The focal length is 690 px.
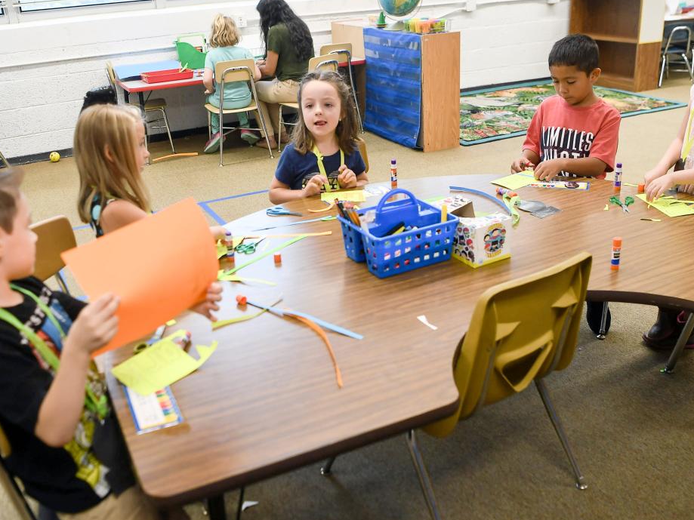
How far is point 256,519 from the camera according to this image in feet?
6.21

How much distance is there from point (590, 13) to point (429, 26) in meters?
3.66

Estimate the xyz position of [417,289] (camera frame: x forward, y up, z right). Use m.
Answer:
(1.66, -0.07, 0.17)

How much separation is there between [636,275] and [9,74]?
549 cm

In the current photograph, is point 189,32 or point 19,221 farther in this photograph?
point 189,32

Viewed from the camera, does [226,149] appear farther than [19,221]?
Yes

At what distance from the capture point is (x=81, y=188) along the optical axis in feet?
6.23

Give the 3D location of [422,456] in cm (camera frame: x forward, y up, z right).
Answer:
(209, -59, 23)

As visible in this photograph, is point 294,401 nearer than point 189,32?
Yes

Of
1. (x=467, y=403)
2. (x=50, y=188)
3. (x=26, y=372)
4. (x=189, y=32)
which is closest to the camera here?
(x=26, y=372)

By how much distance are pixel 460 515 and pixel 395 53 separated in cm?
428

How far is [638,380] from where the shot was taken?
241cm

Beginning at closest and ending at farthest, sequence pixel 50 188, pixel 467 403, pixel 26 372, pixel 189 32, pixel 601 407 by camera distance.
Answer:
pixel 26 372
pixel 467 403
pixel 601 407
pixel 50 188
pixel 189 32

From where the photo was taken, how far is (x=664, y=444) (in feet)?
6.80

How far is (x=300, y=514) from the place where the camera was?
6.24 feet

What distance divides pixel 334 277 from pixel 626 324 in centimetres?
158

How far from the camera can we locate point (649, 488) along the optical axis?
6.23 feet

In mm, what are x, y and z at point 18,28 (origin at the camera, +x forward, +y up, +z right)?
(5595, 1841, -2608)

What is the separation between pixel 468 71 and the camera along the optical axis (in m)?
7.51

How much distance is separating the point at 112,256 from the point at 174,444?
334mm

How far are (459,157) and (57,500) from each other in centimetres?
438

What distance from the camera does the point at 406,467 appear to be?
2.05m

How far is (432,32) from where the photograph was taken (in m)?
5.19
